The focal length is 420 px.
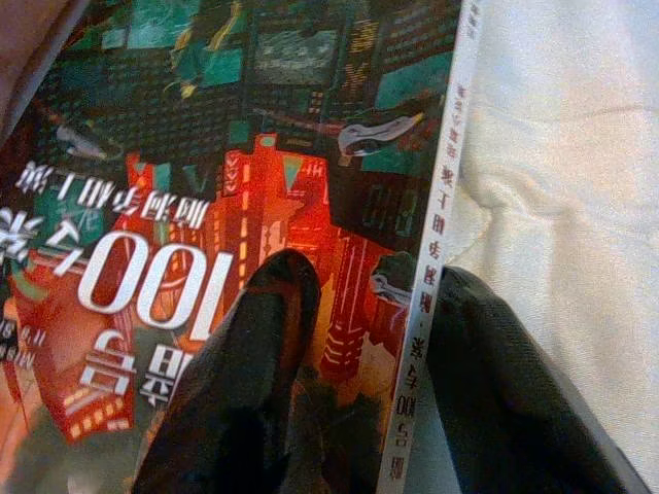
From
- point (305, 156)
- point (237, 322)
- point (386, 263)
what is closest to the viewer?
point (237, 322)

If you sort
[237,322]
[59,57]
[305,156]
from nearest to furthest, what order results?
1. [237,322]
2. [305,156]
3. [59,57]

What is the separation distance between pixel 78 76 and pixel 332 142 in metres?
0.093

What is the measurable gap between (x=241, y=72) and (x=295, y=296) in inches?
3.04

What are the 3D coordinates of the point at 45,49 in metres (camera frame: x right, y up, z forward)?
(-0.097, 0.066, 0.143)

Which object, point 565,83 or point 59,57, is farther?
point 59,57

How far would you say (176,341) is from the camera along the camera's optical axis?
111mm

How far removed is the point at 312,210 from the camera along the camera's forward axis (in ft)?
0.368

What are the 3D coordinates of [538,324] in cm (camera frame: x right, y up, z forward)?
(5.0, -1.9, 9.9)

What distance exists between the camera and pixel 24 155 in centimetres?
13.3

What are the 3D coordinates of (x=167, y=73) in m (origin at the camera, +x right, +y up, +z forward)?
(-0.053, 0.055, 0.136)

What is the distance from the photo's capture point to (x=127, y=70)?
0.455 feet

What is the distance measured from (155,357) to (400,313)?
0.218ft

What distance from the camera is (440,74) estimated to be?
0.350 ft

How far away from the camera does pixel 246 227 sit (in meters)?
0.117

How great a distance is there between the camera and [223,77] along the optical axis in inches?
5.12

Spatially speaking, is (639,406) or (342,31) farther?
(342,31)

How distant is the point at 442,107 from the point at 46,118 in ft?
0.412

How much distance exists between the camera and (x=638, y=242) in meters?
0.102

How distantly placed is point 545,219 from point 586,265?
1.5 centimetres

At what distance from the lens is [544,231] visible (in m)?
0.109

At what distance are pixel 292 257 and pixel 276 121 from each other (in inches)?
1.68
